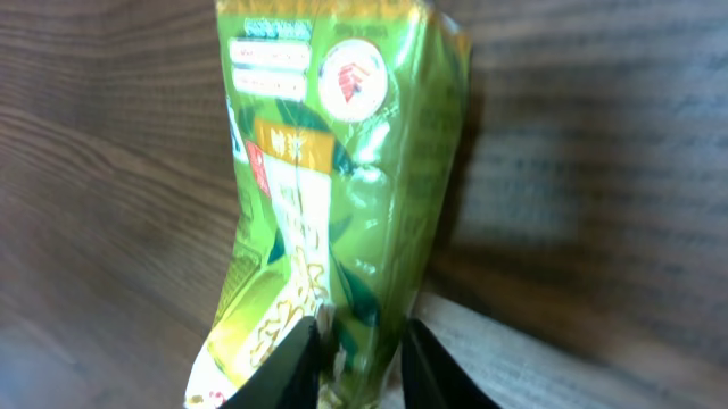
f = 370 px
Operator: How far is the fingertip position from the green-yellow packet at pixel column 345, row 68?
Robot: I'd put it at 6.5 centimeters.
